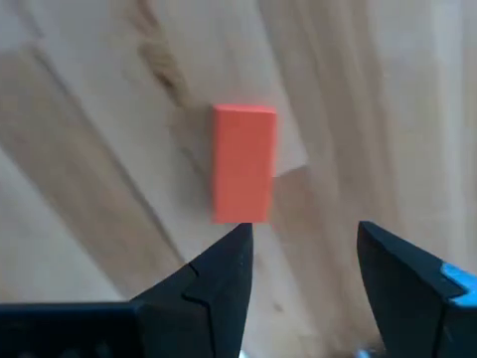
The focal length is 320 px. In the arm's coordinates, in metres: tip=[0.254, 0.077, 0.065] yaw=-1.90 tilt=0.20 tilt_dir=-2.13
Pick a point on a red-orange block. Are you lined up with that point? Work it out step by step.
Red-orange block: at (244, 122)
Spot straight below the gripper: (275, 168)
Offset right in the image ~ -0.015 m
Offset up in the image ~ 0.025 m
Image right, in the arm's axes = (cos(yaw), sin(yaw)) = (cos(-1.90), sin(-1.90)) = (-0.323, -0.946)
Image up, in the arm's axes = (-sin(yaw), cos(yaw)) = (0.946, -0.323)
Move = offset right * image right + offset up * image up = -0.015 * (-0.323, -0.946) + 0.025 * (0.946, -0.323) = (0.028, 0.006) m
Goal = tip + move = (0.254, 0.077) + (0.028, 0.006) = (0.282, 0.083) m
Distance to move = sqrt(0.028**2 + 0.006**2) = 0.029 m
Lined up (within 0.02 m)? 0.029 >= 0.02, so no
